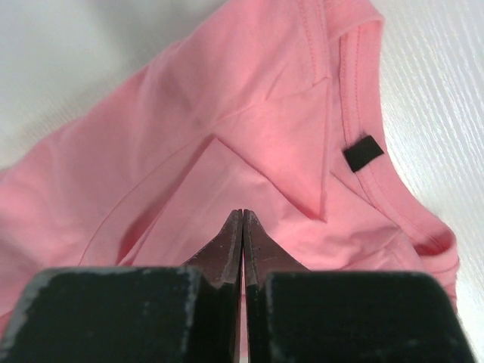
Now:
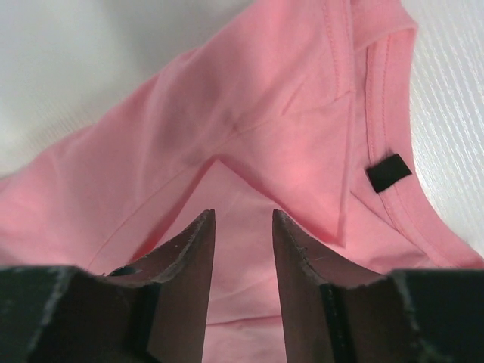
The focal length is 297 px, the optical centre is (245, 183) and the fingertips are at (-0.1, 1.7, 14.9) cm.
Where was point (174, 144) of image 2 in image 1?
[168, 126]
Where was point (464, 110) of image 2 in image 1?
[428, 94]
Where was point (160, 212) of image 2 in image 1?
[157, 190]
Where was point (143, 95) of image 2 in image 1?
[135, 83]
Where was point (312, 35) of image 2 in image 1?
[290, 25]
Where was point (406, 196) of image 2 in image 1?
[380, 174]
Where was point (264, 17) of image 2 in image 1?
[244, 9]
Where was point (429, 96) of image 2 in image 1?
[397, 82]
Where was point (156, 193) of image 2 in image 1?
[151, 173]
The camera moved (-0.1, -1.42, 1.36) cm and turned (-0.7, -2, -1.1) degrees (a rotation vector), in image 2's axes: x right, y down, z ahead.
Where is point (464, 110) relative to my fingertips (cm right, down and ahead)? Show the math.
In image 1: (428, 94)
Lens distortion: small
With the camera's turn undone = (428, 94) rotated by (0.7, 2, 1.1) degrees = (445, 92)
Disparity in x = 445 − 464 = -19 px
Pixels from centre = 445 − 245 = 200 px
Depth = (focal length × move right − pixels from centre × move ahead) ÷ disparity = (297 × (-0.1) − 200 × 1.36) ÷ (-19) = (-29.7 − 272) ÷ (-19) = -301.7 ÷ (-19) = 15.9 cm
Right of the camera ≈ 11.9 cm
Down from the camera ≈ -3.9 cm
Offset = (right, down, depth) − fingertips = (11.9, -3.9, 15.9) − (-0.1, 1.7, 14.9) = (12.0, -5.6, 1.0) cm
Between the fingers? no
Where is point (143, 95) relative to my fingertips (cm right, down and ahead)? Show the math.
In image 1: (135, 83)
Lens distortion: small
With the camera's turn undone = (135, 83) rotated by (0.7, 2, 1.1) degrees = (148, 78)
Disparity in y = 78 − 95 = -17 px
Pixels from centre = 78 − 183 = -105 px
Depth = (focal length × move down − pixels from centre × move ahead) ÷ disparity = (297 × (-1.42) − (-105) × 1.36) ÷ (-17) = (-421.74 − (-142.8)) ÷ (-17) = -278.94 ÷ (-17) = 16.4 cm
Right of the camera = (x − centre x) × depth ÷ focal length = (143 − 245) × 16.4 ÷ 297 = -5.6 cm
Down from the camera = (y − centre y) × depth ÷ focal length = (95 − 183) × 16.4 ÷ 297 = -4.9 cm
Offset = (right, down, depth) − fingertips = (-5.6, -4.9, 16.4) − (-0.1, 1.7, 14.9) = (-5.5, -6.6, 1.5) cm
Between the fingers? no
